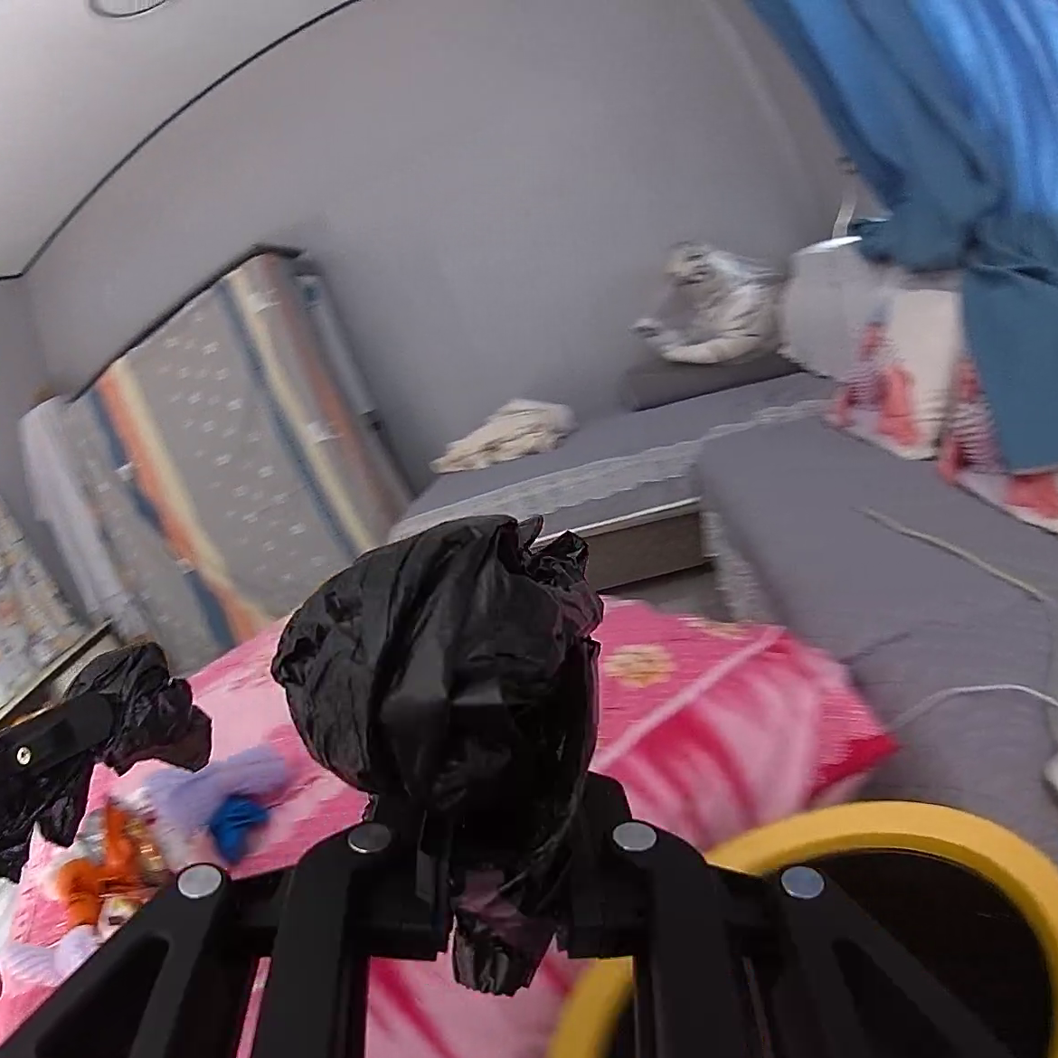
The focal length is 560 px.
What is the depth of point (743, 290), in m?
1.804
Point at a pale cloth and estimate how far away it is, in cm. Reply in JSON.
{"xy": [524, 426], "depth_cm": 195.4}
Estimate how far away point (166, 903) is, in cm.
5.7
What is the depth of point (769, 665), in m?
0.382
